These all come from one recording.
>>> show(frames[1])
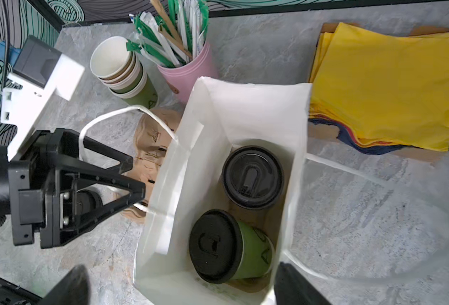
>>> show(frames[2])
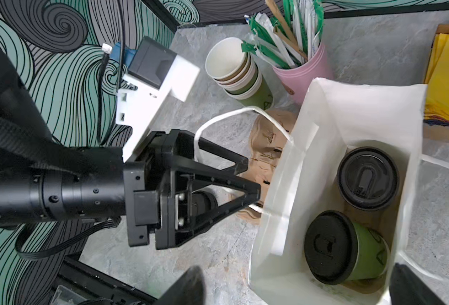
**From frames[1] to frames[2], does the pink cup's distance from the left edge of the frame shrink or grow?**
grow

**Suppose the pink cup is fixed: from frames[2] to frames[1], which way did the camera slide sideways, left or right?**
right

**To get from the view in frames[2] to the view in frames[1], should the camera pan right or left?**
right

